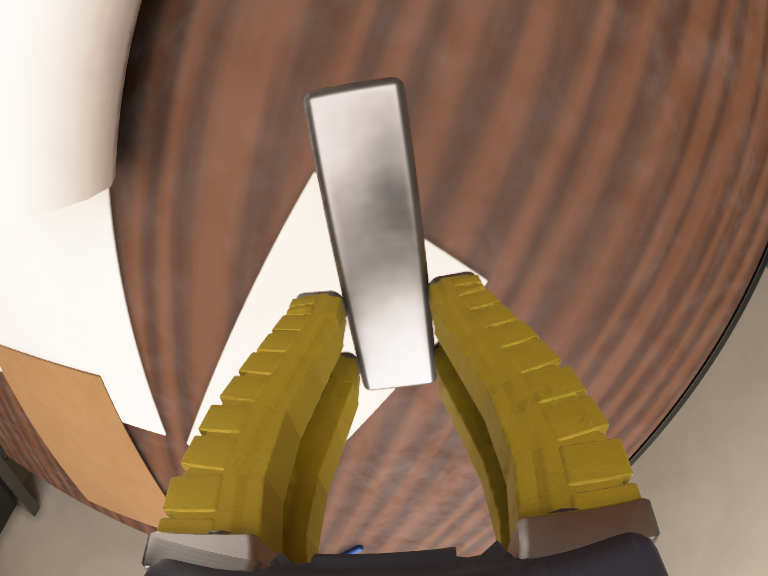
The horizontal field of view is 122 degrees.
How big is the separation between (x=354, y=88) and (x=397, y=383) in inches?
4.82

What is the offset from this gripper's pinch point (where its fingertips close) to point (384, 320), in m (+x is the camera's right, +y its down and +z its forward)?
(-0.003, -0.006, -0.001)

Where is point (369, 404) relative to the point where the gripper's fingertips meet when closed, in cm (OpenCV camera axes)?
(-1.7, 9.6, 19.8)

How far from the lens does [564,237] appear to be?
10.58 inches

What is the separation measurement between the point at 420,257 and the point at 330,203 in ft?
0.13

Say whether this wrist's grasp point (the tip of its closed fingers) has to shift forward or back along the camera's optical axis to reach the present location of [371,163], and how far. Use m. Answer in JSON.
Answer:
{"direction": "back", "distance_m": 0.028}

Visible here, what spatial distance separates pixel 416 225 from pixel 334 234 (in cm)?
3.0

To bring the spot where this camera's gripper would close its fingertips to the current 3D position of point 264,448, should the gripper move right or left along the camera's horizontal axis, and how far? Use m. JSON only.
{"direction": "left", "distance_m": 0.030}

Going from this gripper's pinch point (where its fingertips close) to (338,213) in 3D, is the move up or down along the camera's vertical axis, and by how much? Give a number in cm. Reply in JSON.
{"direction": "up", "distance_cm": 4.6}

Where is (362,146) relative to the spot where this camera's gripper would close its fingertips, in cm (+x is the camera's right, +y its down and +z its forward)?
(-1.0, -6.7, -3.1)

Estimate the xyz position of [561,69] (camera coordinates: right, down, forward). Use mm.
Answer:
(130, -160, 208)

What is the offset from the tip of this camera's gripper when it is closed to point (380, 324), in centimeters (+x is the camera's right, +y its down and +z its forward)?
(-0.5, -0.5, 0.0)

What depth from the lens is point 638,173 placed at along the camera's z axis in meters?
0.24

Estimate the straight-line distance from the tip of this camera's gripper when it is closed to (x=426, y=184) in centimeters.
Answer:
14.5

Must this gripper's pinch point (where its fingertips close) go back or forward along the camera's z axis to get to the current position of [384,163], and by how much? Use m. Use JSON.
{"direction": "back", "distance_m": 0.028}

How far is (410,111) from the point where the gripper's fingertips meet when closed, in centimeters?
16.4

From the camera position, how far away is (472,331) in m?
0.10

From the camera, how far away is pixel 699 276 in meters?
0.28

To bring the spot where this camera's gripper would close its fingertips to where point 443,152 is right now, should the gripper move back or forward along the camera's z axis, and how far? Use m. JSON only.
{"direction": "forward", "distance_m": 0.096}

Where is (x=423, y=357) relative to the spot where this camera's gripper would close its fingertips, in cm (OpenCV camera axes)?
(1.4, 1.1, 0.8)
